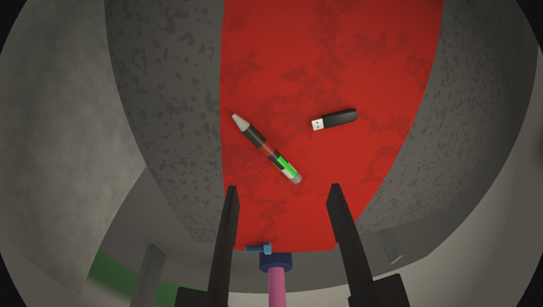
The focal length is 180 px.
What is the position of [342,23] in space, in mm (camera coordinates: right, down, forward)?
(68, -123, 129)

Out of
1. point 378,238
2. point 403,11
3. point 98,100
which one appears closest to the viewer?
point 403,11

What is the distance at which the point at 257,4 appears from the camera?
121mm

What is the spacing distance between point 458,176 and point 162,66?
1.974 feet

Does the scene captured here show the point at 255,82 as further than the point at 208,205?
No

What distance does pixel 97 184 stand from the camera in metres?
0.343

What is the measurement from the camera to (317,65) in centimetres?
15.6

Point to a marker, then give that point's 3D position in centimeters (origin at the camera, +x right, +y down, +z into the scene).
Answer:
[266, 148], at (-0.5, -0.5, 19.4)

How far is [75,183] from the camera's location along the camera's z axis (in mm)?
260

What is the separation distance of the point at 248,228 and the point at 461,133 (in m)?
0.450

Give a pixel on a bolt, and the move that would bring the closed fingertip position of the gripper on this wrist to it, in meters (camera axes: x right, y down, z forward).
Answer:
(258,247), offset (-0.036, 0.164, 0.207)

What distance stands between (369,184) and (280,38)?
0.241 m

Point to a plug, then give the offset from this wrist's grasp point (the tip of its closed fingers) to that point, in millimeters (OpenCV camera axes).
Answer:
[334,119], offset (58, -68, 53)

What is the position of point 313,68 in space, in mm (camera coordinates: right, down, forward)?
(41, -83, 157)

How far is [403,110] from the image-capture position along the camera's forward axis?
0.181 m

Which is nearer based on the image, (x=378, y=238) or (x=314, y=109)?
(x=314, y=109)

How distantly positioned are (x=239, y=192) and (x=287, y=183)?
0.231ft

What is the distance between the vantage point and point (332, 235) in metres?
0.343

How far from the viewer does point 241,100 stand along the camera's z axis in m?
0.176

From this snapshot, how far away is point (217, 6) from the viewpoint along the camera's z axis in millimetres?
120
